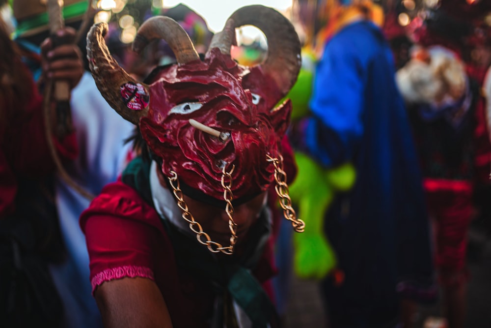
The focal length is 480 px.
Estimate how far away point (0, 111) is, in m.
1.10
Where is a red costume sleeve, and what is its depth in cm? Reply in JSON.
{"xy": [120, 235], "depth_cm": 81.5}
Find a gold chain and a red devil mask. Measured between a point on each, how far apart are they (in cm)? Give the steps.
Gold chain: pixel (197, 225), depth ~ 78.2 cm
Red devil mask: pixel (208, 101), depth ~ 75.6 cm
Gap across the image ~ 20.1 cm
Depth gap = 78.2 - 75.6 = 2.6 cm
Distance = sqrt(gap across the image**2 + depth gap**2) = sqrt(20.1**2 + 2.6**2) = 20.3 cm
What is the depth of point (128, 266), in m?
0.78
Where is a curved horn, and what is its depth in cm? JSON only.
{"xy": [111, 74], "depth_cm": 76.4}
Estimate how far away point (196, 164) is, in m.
0.75
